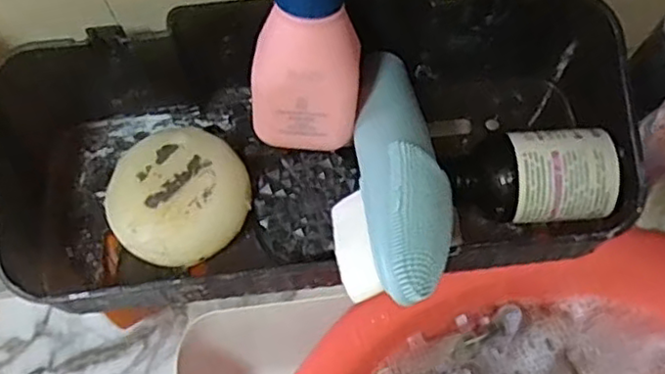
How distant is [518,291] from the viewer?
380 mm

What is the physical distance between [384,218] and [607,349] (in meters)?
0.21

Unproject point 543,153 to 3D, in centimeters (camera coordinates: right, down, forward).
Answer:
(8.8, -1.4, 27.5)

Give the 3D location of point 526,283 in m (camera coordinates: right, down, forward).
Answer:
(0.112, 0.056, 0.382)

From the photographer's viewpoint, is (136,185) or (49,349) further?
(49,349)

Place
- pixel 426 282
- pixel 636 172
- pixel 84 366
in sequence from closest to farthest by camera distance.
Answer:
pixel 426 282, pixel 636 172, pixel 84 366

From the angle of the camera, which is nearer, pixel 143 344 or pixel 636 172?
pixel 636 172

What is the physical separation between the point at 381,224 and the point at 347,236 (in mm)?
25

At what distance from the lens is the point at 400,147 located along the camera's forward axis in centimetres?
25.3

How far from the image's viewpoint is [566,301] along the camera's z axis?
38.2 cm

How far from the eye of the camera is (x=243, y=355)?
1.391ft

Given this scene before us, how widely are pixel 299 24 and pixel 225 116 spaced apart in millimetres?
97

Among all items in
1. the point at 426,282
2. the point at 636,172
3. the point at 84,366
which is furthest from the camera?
the point at 84,366

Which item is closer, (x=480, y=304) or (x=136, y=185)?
(x=136, y=185)

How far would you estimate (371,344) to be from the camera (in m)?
0.35

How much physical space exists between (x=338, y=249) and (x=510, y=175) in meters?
0.08

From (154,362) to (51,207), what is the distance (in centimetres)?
9.8

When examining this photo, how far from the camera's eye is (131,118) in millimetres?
334

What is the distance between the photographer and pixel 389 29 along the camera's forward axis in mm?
307

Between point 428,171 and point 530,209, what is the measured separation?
54mm

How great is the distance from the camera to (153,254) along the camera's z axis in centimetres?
28.1

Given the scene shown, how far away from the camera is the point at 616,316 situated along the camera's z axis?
1.244 ft

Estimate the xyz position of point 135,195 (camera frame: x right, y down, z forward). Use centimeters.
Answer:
(-8.5, 0.4, 28.5)
